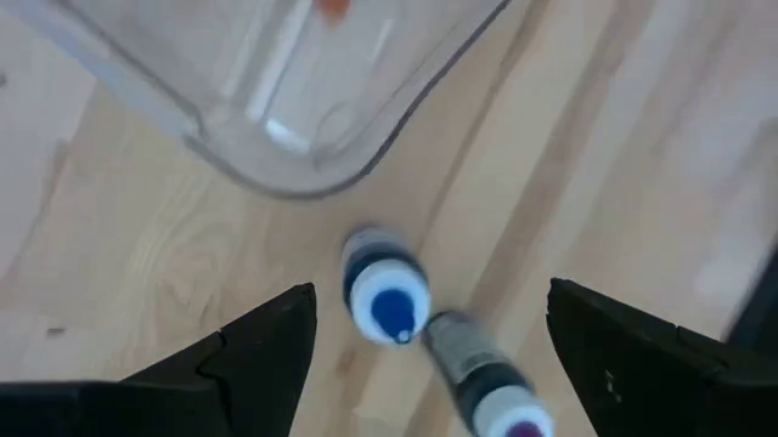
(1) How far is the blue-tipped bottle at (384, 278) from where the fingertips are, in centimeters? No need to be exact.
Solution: ~3 cm
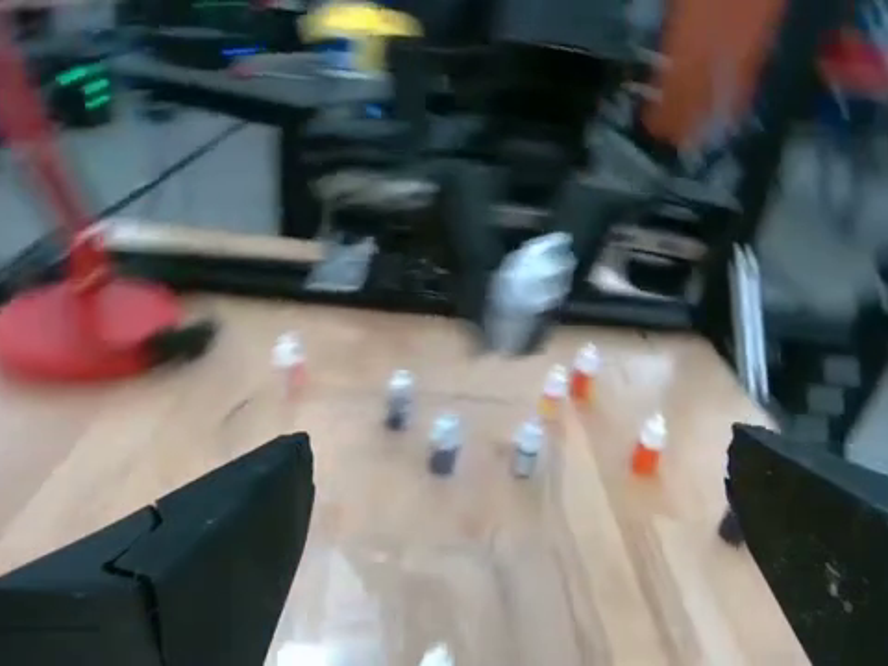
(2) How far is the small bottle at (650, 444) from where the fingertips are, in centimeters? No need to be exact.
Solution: ~37 cm
